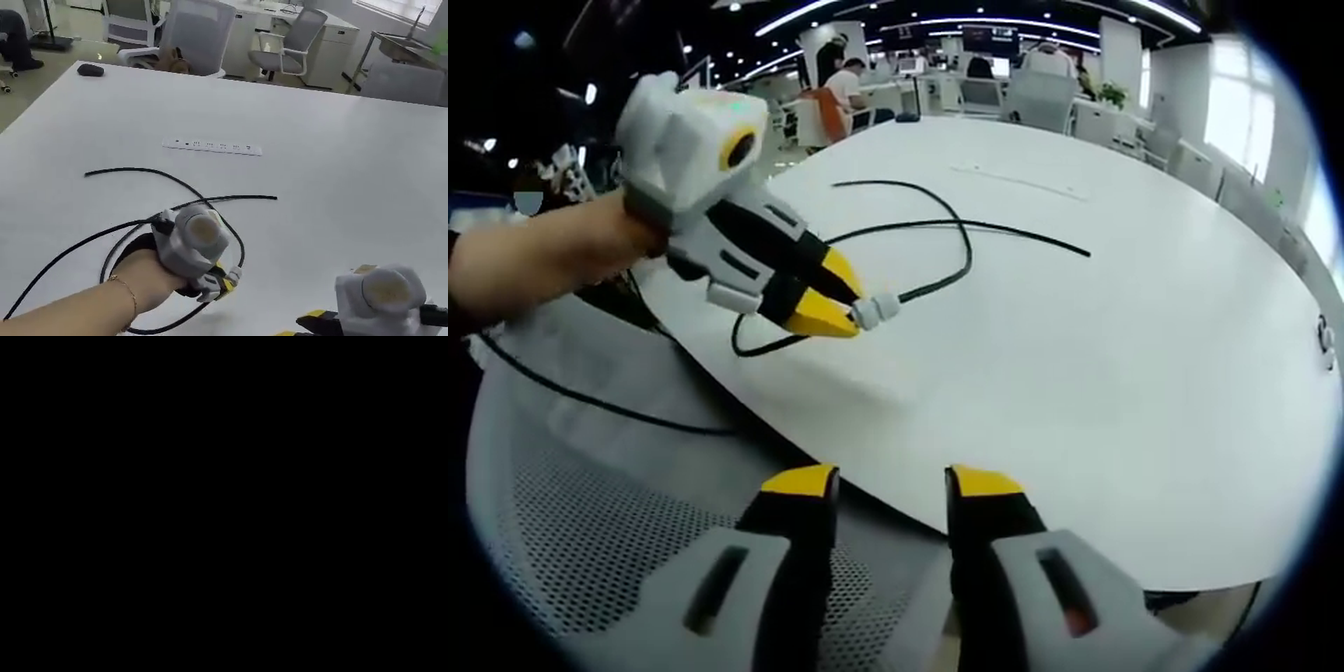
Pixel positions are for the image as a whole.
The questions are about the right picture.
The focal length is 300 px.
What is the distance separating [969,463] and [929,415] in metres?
0.05

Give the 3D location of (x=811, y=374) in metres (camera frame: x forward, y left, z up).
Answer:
(0.272, 0.081, -0.033)

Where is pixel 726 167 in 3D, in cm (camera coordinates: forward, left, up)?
(10.7, 8.2, 8.3)

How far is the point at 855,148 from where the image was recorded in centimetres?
72.2

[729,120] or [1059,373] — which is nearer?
[729,120]

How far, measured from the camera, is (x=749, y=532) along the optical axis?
0.200ft

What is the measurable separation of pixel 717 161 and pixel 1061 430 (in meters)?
0.29

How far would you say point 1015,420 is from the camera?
221mm

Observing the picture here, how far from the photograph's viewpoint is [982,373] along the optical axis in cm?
25.1

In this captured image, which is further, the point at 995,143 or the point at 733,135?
the point at 995,143

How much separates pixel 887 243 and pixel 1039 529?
14.79 inches

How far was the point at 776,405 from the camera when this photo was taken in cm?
25.4

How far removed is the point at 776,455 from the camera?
0.23m

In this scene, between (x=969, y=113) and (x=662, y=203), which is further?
(x=969, y=113)

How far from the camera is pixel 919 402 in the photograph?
0.24 metres

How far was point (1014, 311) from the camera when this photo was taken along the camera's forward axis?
0.29 meters

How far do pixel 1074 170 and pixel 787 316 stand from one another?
721mm
